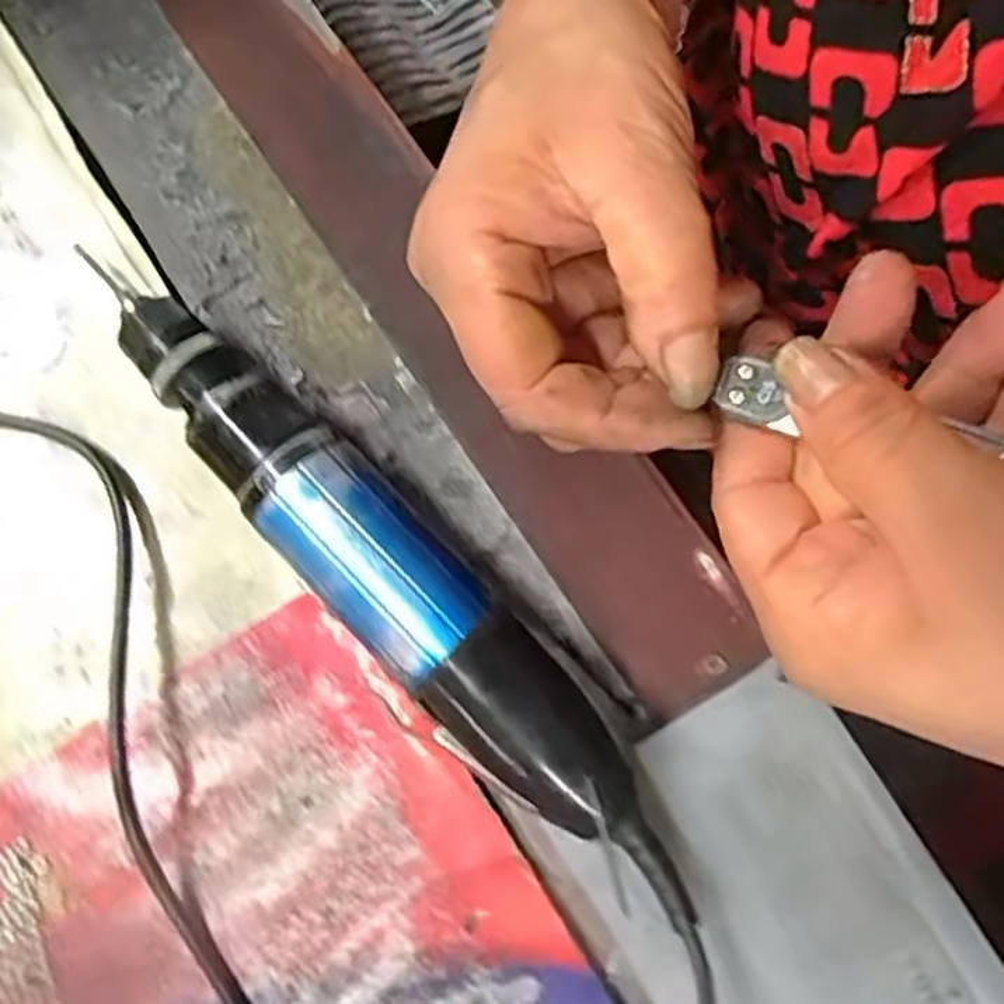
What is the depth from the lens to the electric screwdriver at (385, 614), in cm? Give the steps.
Opposite edges: (79, 250), (692, 921)
True size parallel to the image plane ≈ 27.9 cm
Size in pixels = √((692 - 79)² + (921 - 250)²) = 909 px
Focal length ≈ 910 px
Distance = focal length · true size / size in pixels = 910 · 27.9 / 909 = 27.9 cm
